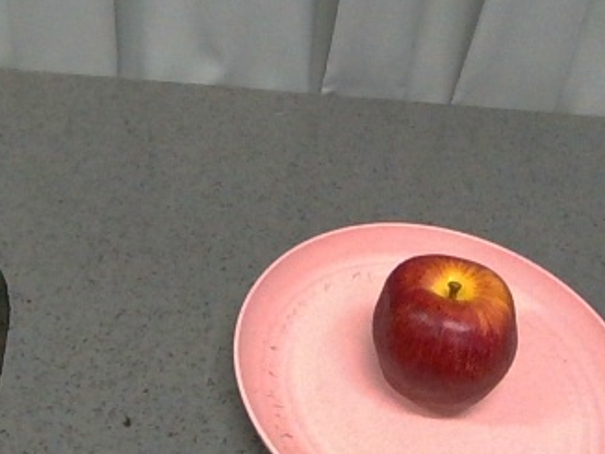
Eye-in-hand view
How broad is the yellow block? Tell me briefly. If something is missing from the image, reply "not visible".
not visible
